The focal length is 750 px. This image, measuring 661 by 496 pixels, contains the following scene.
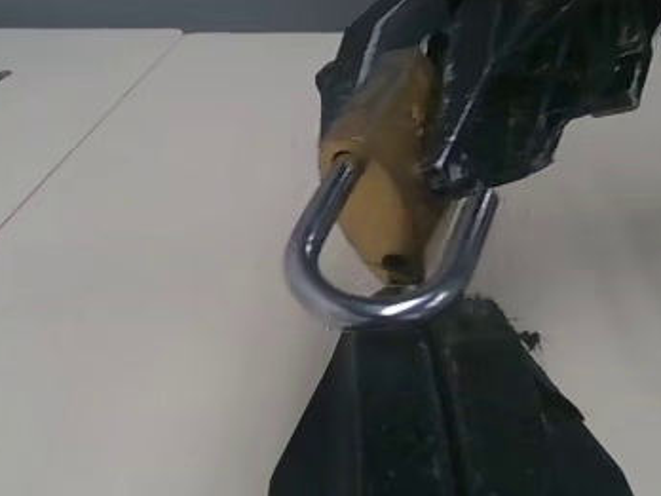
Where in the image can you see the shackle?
(382, 282)

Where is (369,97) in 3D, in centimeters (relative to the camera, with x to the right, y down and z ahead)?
(0.5, -2.0, 10.0)

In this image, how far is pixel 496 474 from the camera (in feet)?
0.205

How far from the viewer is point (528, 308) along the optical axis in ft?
1.050

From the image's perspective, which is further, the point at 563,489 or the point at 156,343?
the point at 156,343

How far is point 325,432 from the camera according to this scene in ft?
0.225

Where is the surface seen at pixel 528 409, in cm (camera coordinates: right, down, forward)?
(1.8, 1.5, 6.8)

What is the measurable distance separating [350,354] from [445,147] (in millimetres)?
33

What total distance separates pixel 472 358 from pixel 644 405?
0.751 feet

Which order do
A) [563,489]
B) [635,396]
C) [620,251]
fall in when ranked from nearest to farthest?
1. [563,489]
2. [635,396]
3. [620,251]

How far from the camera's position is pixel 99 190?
1.428 ft

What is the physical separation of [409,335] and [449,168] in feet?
0.084

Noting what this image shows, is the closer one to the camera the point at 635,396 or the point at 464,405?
the point at 464,405

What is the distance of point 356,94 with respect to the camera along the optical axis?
105 millimetres

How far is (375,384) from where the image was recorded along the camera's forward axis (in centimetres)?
7.1

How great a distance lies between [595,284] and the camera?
33.1 centimetres

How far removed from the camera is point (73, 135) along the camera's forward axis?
1.639ft

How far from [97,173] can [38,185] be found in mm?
35
